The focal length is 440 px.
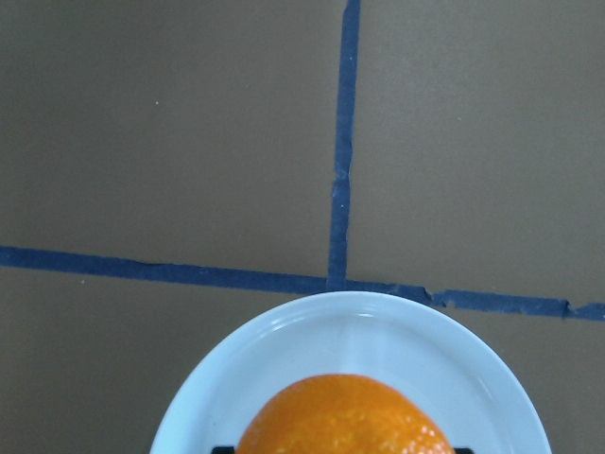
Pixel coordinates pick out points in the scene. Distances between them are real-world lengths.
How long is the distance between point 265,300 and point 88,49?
157mm

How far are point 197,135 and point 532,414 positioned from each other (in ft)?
0.702

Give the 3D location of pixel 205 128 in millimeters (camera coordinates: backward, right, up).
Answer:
(-223, -50, 50)

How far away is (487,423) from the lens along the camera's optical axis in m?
0.212

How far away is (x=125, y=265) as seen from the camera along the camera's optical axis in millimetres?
214

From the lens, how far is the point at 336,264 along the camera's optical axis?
0.730ft

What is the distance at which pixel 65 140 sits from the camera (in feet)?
0.706

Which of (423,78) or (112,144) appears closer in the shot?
(112,144)

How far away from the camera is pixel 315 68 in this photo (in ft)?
0.769

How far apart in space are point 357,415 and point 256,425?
0.047 m

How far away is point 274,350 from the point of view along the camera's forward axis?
0.684ft

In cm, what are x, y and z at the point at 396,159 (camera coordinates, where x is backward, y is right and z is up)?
(-23.0, 4.9, 3.5)

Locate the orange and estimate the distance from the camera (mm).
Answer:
(340, 416), 158 mm

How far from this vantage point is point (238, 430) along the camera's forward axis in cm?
20.5

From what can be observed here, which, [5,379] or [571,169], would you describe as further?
[571,169]

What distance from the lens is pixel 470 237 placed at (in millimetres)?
228

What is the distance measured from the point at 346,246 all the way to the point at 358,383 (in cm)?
6.8
